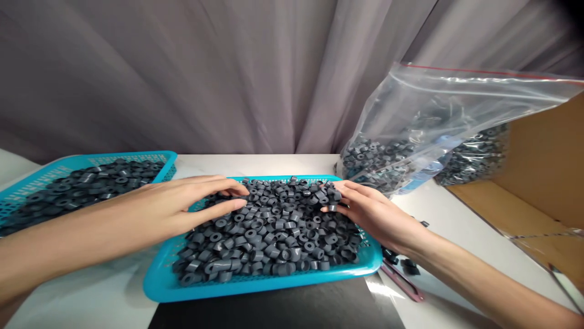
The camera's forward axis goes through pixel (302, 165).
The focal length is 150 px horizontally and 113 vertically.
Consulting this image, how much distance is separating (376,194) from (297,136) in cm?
28.6

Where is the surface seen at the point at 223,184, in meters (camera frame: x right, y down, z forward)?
(-0.094, 0.030, 0.172)

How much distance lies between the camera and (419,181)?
31.5 cm

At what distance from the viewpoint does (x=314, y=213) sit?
0.252m

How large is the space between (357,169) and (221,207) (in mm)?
242

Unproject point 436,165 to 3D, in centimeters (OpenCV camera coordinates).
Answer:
(28.2, 0.2, 30.5)

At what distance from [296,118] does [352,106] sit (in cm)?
15.6

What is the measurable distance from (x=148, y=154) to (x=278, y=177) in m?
0.318

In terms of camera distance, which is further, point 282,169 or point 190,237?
point 282,169

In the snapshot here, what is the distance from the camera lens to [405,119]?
15.28 inches

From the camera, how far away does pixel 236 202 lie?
17.9 centimetres

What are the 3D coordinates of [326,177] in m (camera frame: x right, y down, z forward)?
(0.051, 0.035, 0.307)

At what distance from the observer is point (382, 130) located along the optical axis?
0.398m

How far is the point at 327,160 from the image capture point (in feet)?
1.409

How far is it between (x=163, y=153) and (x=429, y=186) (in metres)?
0.699

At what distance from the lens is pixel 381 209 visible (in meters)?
0.170

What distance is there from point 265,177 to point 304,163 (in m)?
0.156

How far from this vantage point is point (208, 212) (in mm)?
150

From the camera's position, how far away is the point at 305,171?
400mm
